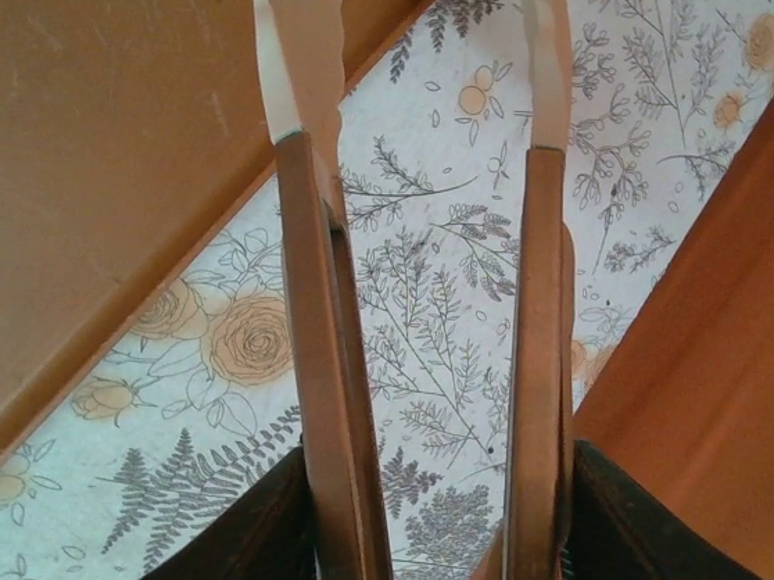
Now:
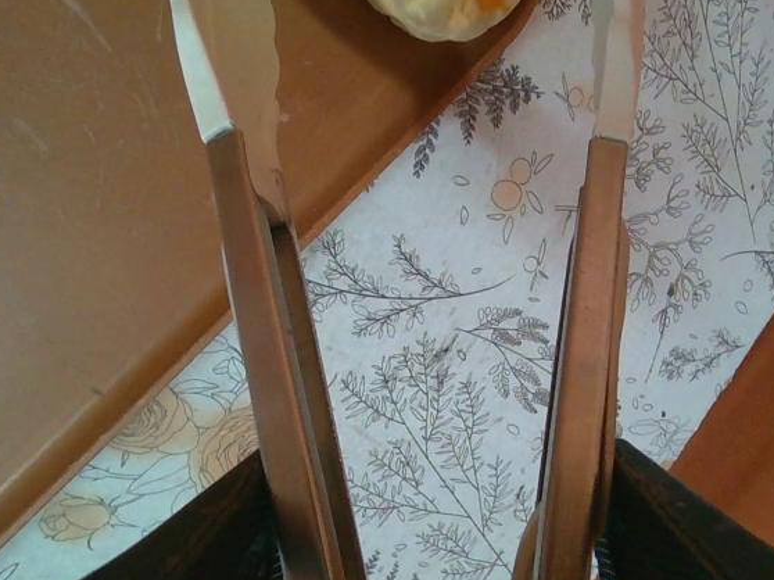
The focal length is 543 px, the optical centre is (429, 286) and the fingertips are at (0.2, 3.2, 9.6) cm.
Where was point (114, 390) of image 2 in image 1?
[132, 280]
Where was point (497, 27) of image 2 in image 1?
out of view
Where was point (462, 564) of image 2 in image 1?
[440, 437]
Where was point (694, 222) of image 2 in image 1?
[633, 128]
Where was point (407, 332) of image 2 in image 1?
[388, 226]
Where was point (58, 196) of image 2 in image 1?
[74, 93]
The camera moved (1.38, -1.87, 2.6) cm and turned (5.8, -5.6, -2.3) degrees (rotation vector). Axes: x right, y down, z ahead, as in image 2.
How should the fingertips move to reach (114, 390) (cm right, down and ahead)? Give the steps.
Same point in image 1: (132, 280)
Lens distortion: small
Without the rotation = (132, 280) rotated by (-5.8, 5.6, 2.3) degrees = (196, 324)
Shift in x = 196 - 114 = 82 px
Pixels from centre = 196 - 429 = -233 px
Depth = (focal length × move right - pixels from centre × move ahead) / shift = (543 × 1.38 - (-233) × 2.6) / 82 = (749.34 - (-605.8)) / 82 = 1355.14 / 82 = 16.5 cm
Right of the camera ≈ -9.7 cm
Down from the camera ≈ 3.2 cm
From the fingertips = (right, down, depth) - fingertips = (-9.7, 3.2, 16.5) - (0.2, 3.2, 9.6) = (-9.9, 0.0, 6.9) cm
Is that point where the fingertips would close? no
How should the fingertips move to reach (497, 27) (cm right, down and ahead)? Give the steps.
Same point in image 1: out of view, so can't triangulate
Depth ≈ 16.7 cm
Right of the camera = (x - centre x) × depth / focal length = (497 - 429) × 16.7 / 543 = 2.1 cm
Down from the camera = (y - centre y) × depth / focal length = (27 - 286) × 16.7 / 543 = -8.0 cm
From the fingertips = (right, down, depth) - fingertips = (2.1, -8.0, 16.7) - (0.2, 3.2, 9.6) = (1.9, -11.2, 7.1) cm
Is that point where the fingertips would close? no
